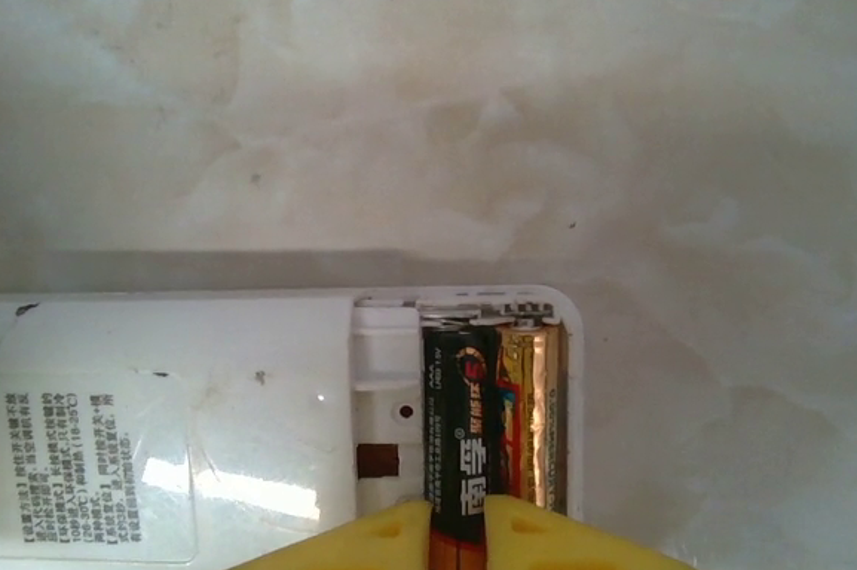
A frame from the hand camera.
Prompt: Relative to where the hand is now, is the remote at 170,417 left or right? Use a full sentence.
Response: For alignment with the remote at 170,417, the direction of travel is left.

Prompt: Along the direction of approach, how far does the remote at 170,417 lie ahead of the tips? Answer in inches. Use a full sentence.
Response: Measured along the approach axis, the fingertips are short of the remote at 170,417 by 0.2 in.

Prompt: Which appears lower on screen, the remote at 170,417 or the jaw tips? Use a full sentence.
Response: The jaw tips are lower in the 2D image.

